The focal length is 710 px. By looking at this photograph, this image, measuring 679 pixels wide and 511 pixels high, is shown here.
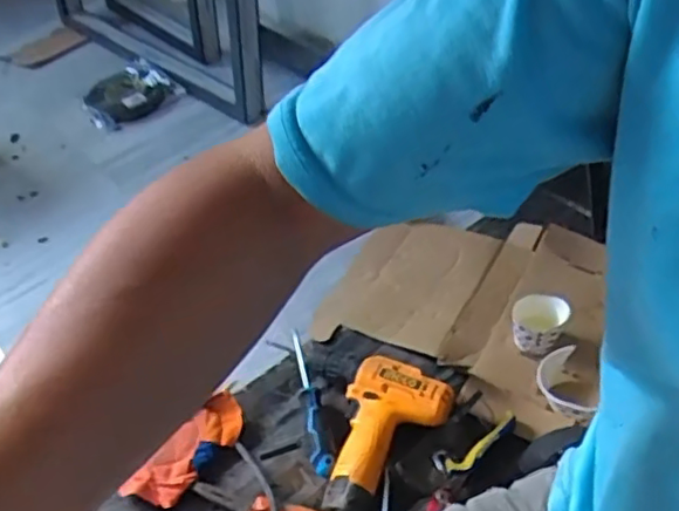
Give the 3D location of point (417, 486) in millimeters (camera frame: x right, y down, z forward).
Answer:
(85, 253, 778)

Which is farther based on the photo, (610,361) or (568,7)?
(610,361)

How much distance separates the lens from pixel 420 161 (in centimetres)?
27.2

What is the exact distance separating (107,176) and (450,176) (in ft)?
3.56

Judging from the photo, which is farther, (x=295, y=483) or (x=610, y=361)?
(x=295, y=483)

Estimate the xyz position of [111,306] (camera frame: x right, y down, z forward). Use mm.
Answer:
(-89, 20, 280)

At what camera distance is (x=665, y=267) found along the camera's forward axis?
0.844 feet

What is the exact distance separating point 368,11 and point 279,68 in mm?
449

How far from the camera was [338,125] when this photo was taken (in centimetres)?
27.9

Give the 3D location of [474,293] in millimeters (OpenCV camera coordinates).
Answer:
(182, 51, 960)

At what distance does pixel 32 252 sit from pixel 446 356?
684 millimetres

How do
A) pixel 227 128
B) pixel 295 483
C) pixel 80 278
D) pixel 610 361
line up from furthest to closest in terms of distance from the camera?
1. pixel 227 128
2. pixel 295 483
3. pixel 610 361
4. pixel 80 278

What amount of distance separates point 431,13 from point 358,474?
0.61 meters

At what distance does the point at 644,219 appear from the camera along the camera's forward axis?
26.0 centimetres

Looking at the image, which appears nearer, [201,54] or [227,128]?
[227,128]

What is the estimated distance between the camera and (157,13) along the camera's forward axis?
1633mm

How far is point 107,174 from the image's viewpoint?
1.26 m

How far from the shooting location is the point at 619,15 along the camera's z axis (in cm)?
23.1

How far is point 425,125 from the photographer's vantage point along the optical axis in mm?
262

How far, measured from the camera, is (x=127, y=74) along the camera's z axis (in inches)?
57.25

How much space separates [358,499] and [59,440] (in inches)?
21.37

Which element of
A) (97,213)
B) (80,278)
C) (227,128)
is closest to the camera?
(80,278)

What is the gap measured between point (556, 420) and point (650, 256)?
24.65 inches
